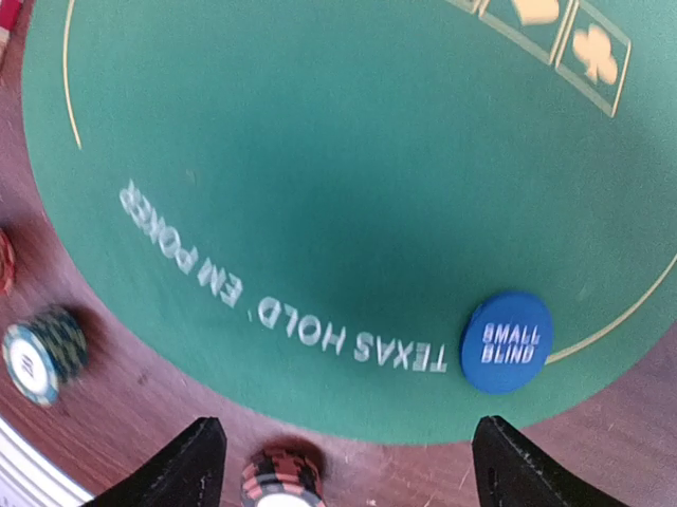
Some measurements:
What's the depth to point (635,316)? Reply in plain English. 15.4 cm or so.
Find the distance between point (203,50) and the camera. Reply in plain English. Maybe 13.4 cm.
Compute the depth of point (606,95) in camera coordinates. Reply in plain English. The depth is 14.1 cm.
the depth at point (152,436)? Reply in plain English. About 15.4 cm from the camera.
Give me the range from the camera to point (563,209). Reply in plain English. I'd say 14.6 cm.
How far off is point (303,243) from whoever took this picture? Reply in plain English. I'd say 14.4 cm.
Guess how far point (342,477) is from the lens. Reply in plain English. About 15.9 cm from the camera.
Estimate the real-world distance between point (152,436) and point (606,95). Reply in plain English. Roughly 29.9 cm in a straight line.
